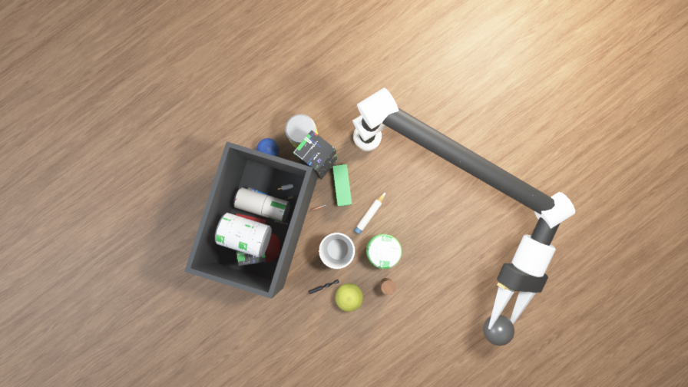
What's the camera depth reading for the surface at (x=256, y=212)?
1.35 meters.
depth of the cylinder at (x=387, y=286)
1.33 meters.
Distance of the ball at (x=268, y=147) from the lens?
1.38 meters.
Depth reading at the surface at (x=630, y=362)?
1.39 meters.
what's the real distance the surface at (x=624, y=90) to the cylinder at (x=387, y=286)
0.81 meters.
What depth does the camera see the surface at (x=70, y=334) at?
1.41 meters.
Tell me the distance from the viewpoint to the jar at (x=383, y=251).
1.31 meters.
